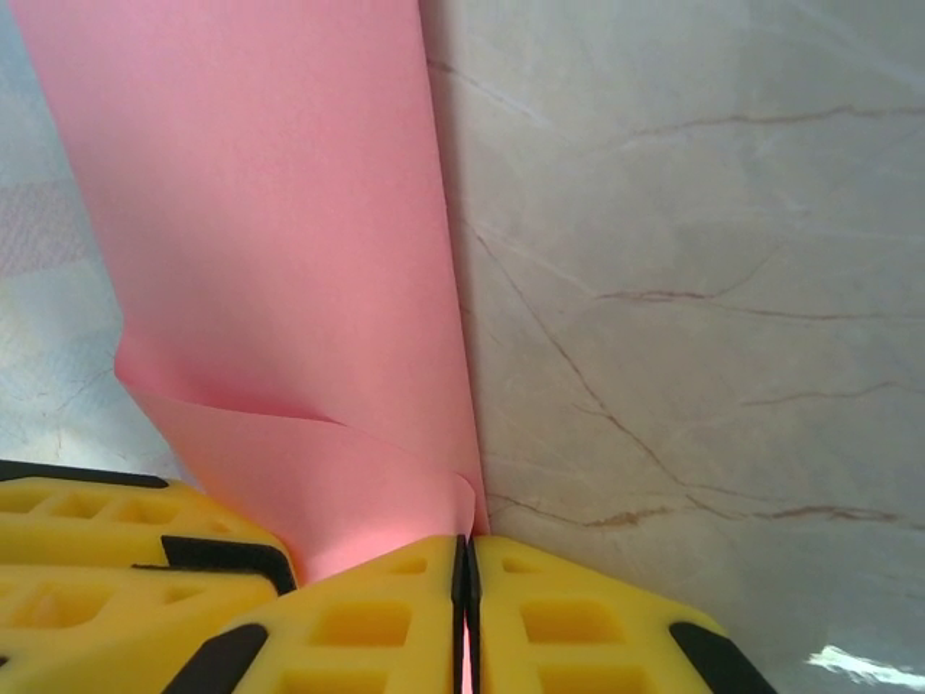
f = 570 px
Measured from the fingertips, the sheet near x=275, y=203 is 0.06 m away.
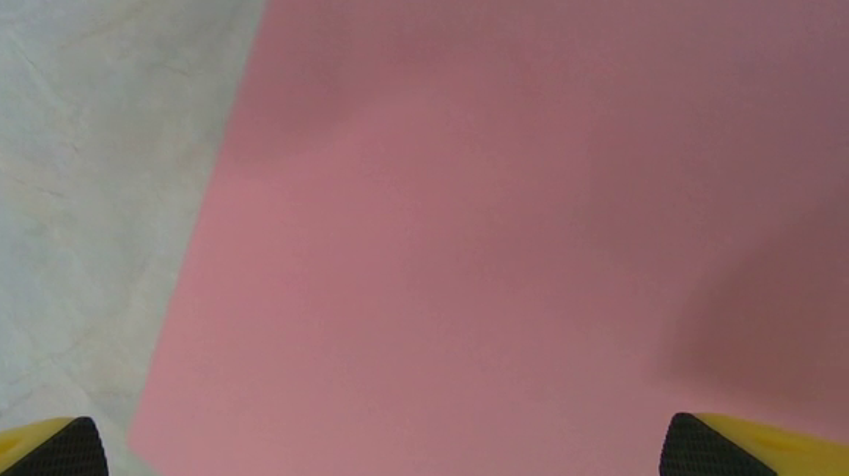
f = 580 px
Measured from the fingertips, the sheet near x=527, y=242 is 0.05 m away.
